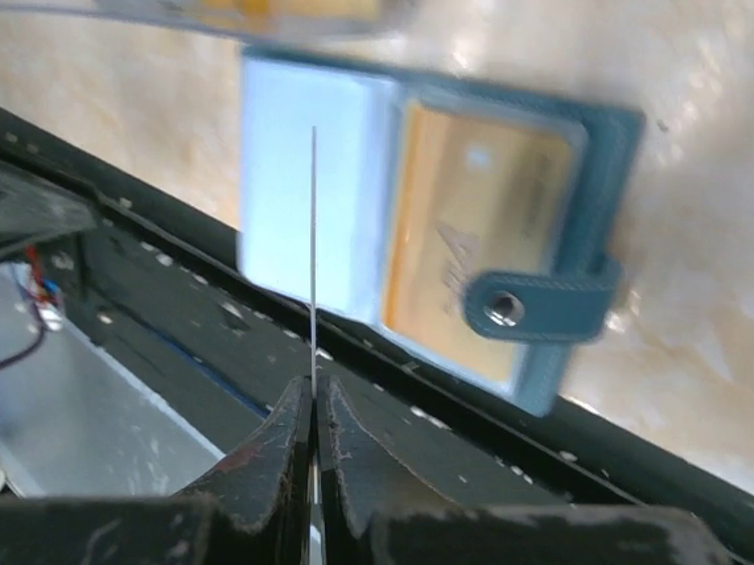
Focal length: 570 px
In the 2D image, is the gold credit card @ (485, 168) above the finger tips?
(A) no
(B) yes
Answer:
B
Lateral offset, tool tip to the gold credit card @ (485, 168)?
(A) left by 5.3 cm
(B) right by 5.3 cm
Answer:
B
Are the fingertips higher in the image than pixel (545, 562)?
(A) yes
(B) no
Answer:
A
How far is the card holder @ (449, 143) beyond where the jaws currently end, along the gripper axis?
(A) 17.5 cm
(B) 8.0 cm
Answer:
B
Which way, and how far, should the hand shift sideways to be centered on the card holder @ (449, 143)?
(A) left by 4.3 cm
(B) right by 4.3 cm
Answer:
B
